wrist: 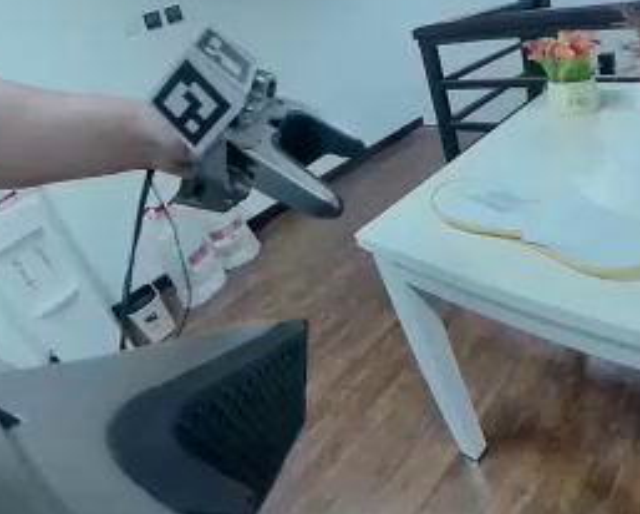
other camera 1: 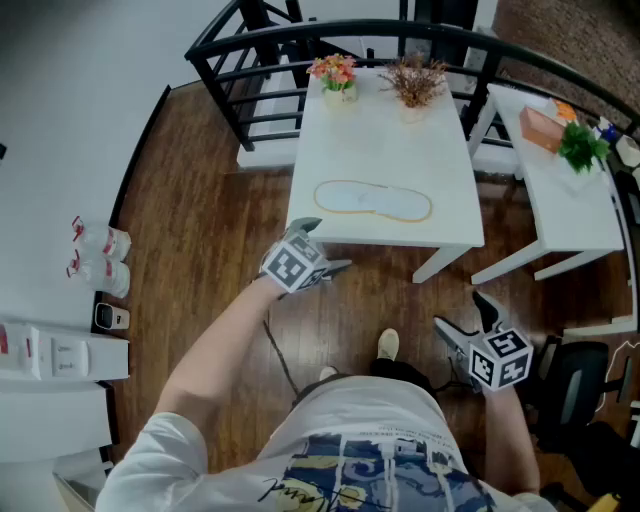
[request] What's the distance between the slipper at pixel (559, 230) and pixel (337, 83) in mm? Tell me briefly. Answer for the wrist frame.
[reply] That's roughly 2619 millimetres.
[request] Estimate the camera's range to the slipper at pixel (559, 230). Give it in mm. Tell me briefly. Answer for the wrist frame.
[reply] Around 432 millimetres.
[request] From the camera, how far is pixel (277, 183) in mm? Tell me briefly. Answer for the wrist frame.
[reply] Pixel (277, 183) sits about 339 millimetres away.
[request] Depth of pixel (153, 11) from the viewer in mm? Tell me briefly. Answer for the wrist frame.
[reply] About 1943 millimetres from the camera.
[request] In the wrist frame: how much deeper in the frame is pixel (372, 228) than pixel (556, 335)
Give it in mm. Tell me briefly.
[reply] About 235 millimetres.
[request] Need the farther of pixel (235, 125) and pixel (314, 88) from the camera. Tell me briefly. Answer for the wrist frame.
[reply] I think pixel (314, 88).
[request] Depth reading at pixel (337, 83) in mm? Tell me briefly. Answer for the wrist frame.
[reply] 2713 millimetres, roughly.
